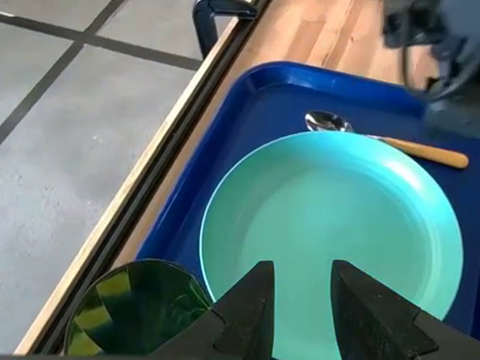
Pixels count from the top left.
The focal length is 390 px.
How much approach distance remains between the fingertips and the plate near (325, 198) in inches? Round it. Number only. 12
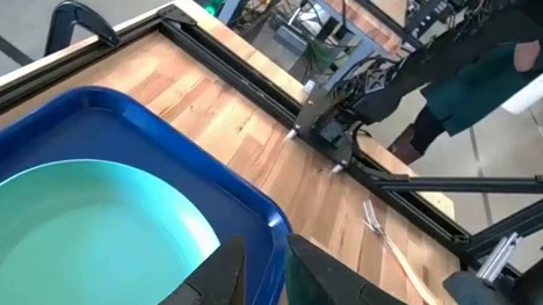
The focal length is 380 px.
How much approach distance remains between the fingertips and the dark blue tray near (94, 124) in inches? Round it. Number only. 15
